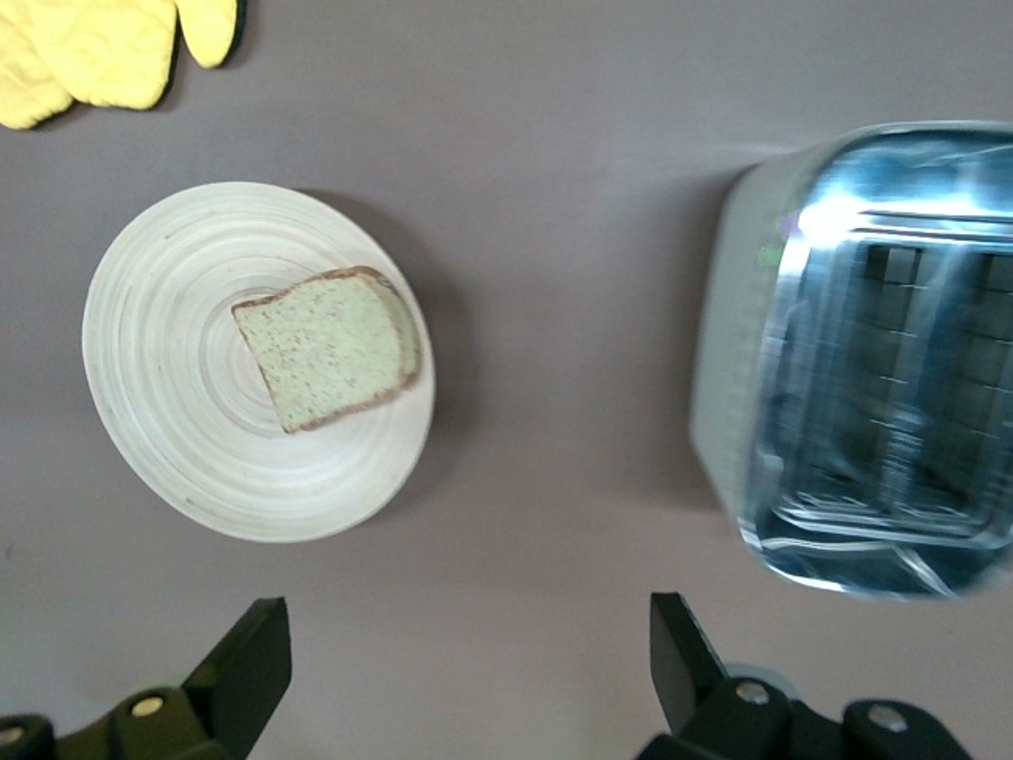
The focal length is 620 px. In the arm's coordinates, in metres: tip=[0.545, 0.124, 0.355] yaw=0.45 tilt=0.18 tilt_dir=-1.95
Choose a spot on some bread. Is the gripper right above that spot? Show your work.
Bread: pixel (333, 341)
Going straight down, the gripper lands at: (550, 352)
Offset right in the image ≈ -0.171 m
Offset up in the image ≈ 0.015 m
Image right, in the arm's axes = (cos(yaw), sin(yaw)) = (cos(0.45), sin(0.45)) = (0.900, 0.435)
Image up, in the arm's axes = (-sin(yaw), cos(yaw)) = (-0.435, 0.900)
Move = offset right × image right + offset up × image up = -0.171 × (0.900, 0.435) + 0.015 × (-0.435, 0.900) = (-0.160, -0.061) m
New position = tip + move = (0.545, 0.124) + (-0.160, -0.061) = (0.385, 0.063) m
Distance to move = √((-0.160)² + (-0.061)²) = 0.171 m
Lined up (within 0.02 m)? 0.171 ≥ 0.02, so no
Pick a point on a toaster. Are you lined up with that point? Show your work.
Toaster: pixel (852, 415)
Going straight down, the gripper lands at: (550, 352)
Offset right in the image ≈ 0.172 m
Offset up in the image ≈ 0.000 m
Image right, in the arm's axes = (cos(yaw), sin(yaw)) = (cos(0.45), sin(0.45)) = (0.900, 0.435)
Image up, in the arm's axes = (-sin(yaw), cos(yaw)) = (-0.435, 0.900)
Move = offset right × image right + offset up × image up = 0.172 × (0.900, 0.435) + 0.000 × (-0.435, 0.900) = (0.155, 0.075) m
New position = tip + move = (0.545, 0.124) + (0.155, 0.075) = (0.700, 0.199) m
Distance to move = √(0.155² + 0.075²) = 0.172 m
Lined up (within 0.02 m)? 0.172 ≥ 0.02, so no
